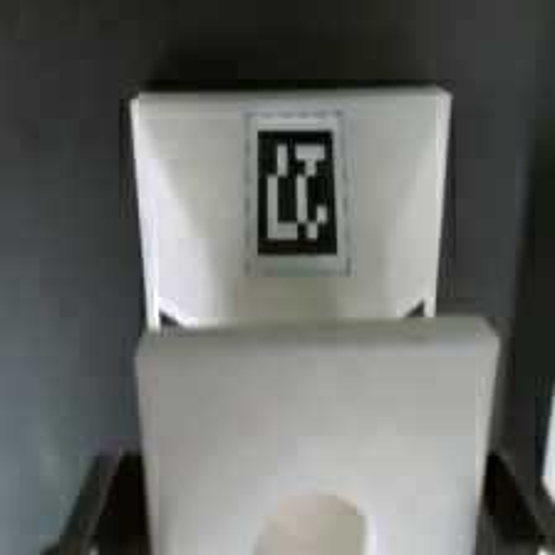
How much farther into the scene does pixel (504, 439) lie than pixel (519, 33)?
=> 3 cm
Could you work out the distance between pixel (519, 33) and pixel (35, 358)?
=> 16 cm
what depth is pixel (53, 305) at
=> 12 cm
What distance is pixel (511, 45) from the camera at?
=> 12 cm
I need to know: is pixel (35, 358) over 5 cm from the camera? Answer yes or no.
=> yes
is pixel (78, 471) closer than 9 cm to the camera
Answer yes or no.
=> no
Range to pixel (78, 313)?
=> 12 cm
